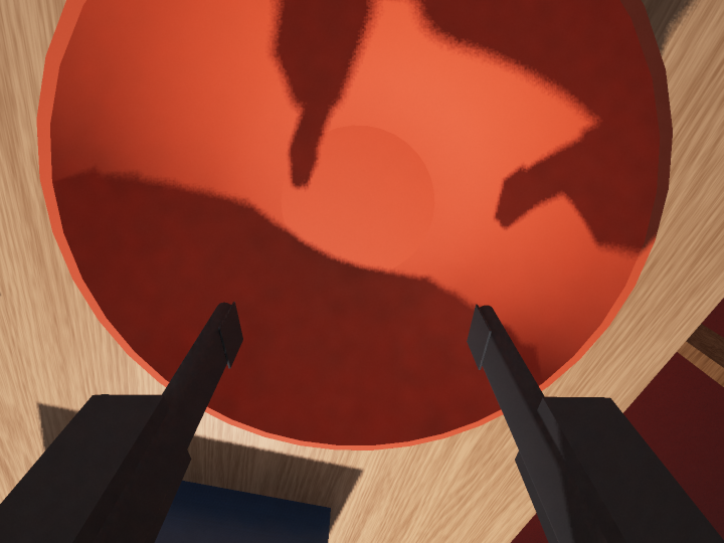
Teleop question: on the wrist feed, do I drive up or down to aim at the bowl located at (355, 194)?
up
Exercise: find the lateral displacement from the fingertips to point (705, 247). In centimetres, please. Number only. Use signs: + is right.
17.2
Right or left: which way to slide the gripper toward point (301, 261)?
left
How far is the bowl in front of your fingers, counting only the direction they point? In centimetres, please. Number only.
5.0
how much further forward from the fingertips to point (301, 261)
In centimetres, please. Number only.
4.8
How far laterally do the gripper fingers have to travel to be aligned with point (252, 308)? In centimetres, please. Number only. Use signs: + is right.
-4.8
how far do the fingers have to go forward to get to point (252, 308)
In centimetres, please. Number only.
3.1
